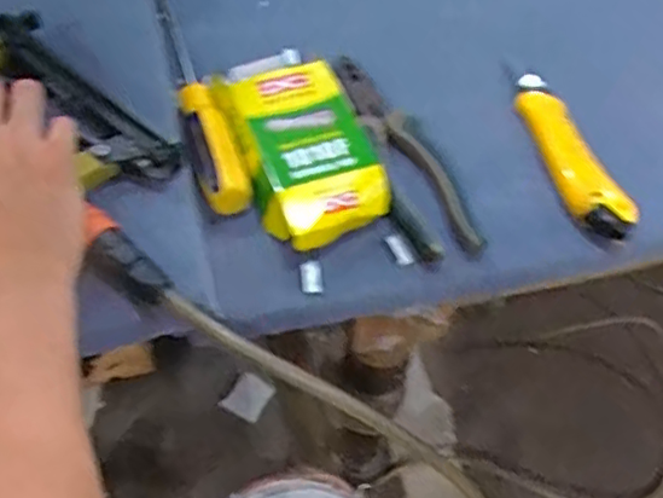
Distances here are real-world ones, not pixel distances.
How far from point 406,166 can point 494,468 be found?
81.7cm

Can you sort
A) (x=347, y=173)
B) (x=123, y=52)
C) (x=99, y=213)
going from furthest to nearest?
1. (x=123, y=52)
2. (x=347, y=173)
3. (x=99, y=213)

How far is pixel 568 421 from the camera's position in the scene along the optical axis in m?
1.24

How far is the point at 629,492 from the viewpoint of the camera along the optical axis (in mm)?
1155

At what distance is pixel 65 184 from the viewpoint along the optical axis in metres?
0.42

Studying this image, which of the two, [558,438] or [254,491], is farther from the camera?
[558,438]

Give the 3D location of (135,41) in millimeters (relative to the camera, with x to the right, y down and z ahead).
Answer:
(-223, -236, 810)

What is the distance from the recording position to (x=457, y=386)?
4.079 feet

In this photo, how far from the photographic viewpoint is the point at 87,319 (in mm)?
411

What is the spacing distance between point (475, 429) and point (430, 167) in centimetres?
81.5

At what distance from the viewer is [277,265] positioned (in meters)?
0.46

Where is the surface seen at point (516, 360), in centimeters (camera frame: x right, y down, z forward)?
(33.3, 20.1, 127.9)

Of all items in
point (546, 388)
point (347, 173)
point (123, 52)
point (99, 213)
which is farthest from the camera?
point (546, 388)

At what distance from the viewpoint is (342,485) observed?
1.575ft

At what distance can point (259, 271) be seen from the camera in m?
0.46

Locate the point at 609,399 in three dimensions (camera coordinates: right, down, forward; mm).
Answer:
(489, 264, 1247)

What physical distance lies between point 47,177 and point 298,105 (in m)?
0.19

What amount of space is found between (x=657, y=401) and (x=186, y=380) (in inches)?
32.18

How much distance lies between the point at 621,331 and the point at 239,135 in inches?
39.91

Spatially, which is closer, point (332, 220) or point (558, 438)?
point (332, 220)

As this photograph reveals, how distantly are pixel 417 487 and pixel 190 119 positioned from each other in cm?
77.8

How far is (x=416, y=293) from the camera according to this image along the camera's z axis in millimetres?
476
